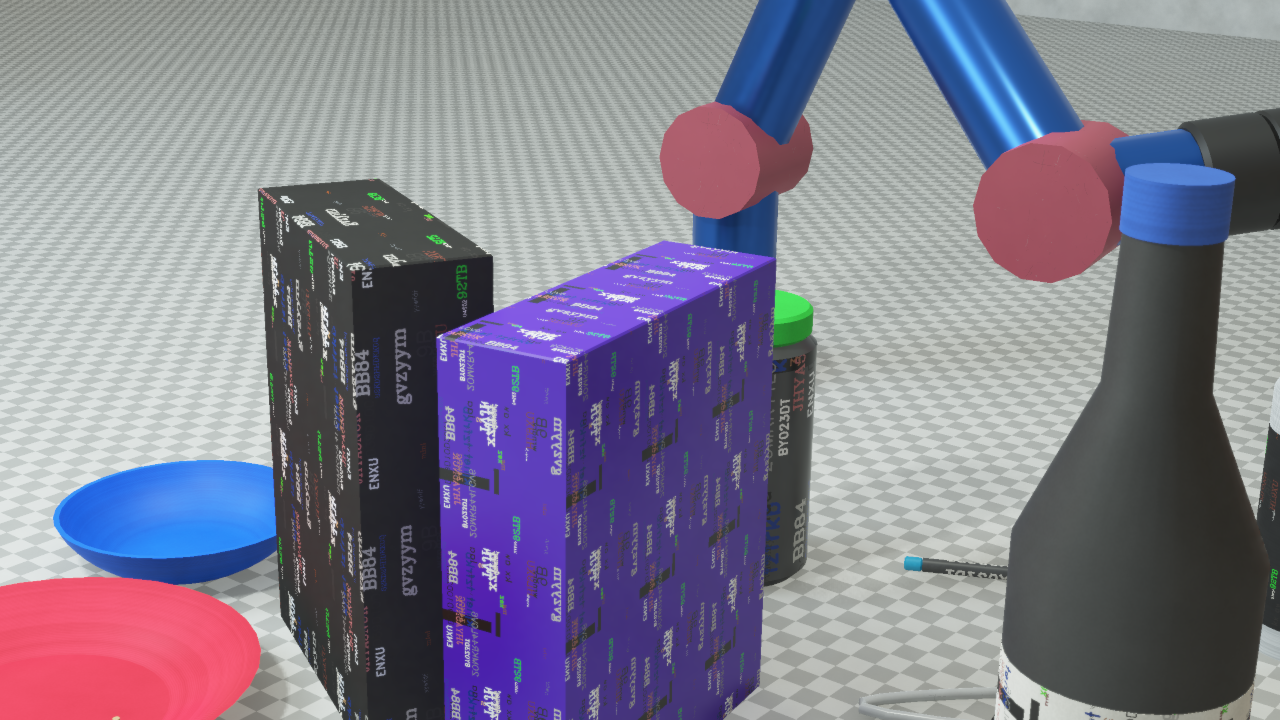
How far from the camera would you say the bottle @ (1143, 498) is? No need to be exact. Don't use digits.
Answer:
Five hundred four millimetres.
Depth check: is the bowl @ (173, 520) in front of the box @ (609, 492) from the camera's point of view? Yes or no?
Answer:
No.
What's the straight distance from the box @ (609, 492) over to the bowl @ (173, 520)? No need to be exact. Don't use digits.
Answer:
Four hundred eight millimetres.
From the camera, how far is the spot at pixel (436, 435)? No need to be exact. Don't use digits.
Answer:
Seven hundred twenty-nine millimetres.
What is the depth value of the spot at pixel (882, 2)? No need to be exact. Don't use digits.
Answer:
Three thousand four hundred twenty-seven millimetres.
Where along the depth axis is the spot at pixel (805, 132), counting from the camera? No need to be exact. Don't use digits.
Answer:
One thousand two hundred thirty-five millimetres.
